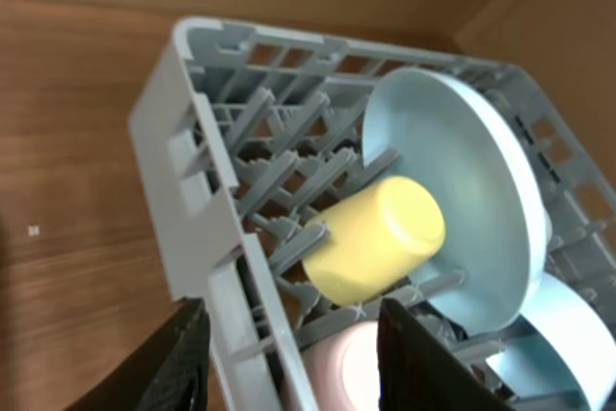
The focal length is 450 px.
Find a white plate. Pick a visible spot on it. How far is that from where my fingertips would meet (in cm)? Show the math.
Where the fingertips would meet: at (292, 321), depth: about 9.5 cm
White plate: at (431, 119), depth: about 29.7 cm
Ahead = object depth - fingertip depth = 29.7 - 9.5 = 20.2 cm
Right of the fingertips: about 8.9 cm
Down from the fingertips: about -6.2 cm
Straight-line distance = sqrt(ahead^2 + right^2 + down^2) = sqrt(20.2^2 + 8.9^2 + (-6.2)^2) = 22.9 cm
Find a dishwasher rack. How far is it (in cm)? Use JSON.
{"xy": [245, 117], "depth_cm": 32.2}
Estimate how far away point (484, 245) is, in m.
0.282
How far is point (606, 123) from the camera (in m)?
0.616
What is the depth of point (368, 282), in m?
0.298
